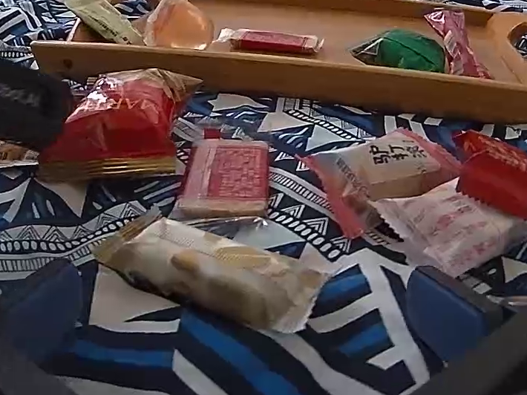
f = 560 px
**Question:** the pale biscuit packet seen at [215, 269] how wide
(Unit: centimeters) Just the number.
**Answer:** 2.4

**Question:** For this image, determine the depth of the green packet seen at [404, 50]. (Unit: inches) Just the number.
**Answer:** 13.6

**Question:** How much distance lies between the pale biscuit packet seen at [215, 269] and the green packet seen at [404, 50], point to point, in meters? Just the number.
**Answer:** 0.232

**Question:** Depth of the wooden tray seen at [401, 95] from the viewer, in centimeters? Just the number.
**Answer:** 31.9

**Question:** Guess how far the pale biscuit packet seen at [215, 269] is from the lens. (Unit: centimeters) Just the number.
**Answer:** 16.5

